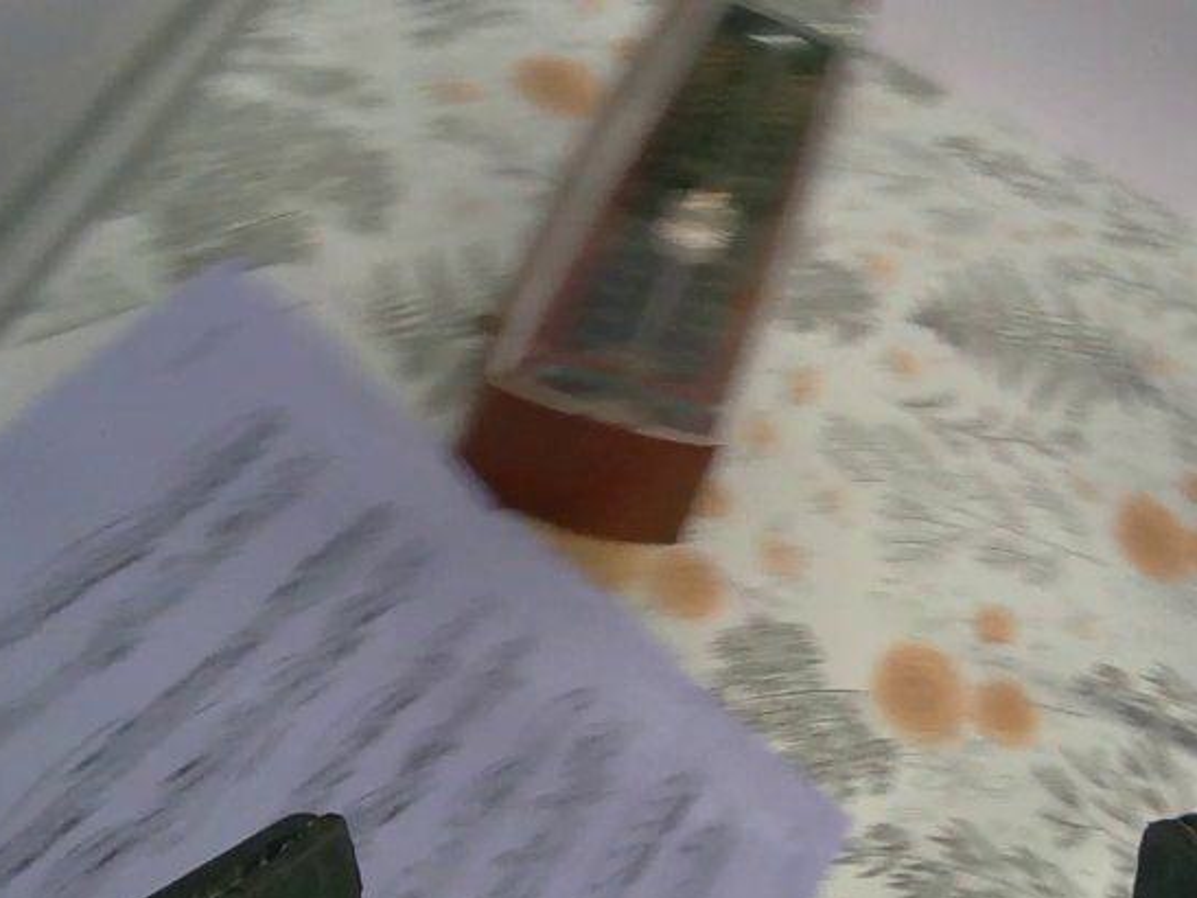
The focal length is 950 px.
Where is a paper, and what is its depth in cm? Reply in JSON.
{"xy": [198, 623], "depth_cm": 29.2}
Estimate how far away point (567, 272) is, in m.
0.27
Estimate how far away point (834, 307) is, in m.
0.46
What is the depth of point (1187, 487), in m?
0.50
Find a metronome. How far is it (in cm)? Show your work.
Position in the image: (602, 410)
Opposite edges: (550, 212), (770, 286)
Size in pixels = √((770 − 550)² + (286 − 212)²) = 232 px
Physical size ≈ 6.9 cm
Distance from the camera = focal length × physical size / size in pixels = 950 × 6.9 / 232 = 28.3 cm
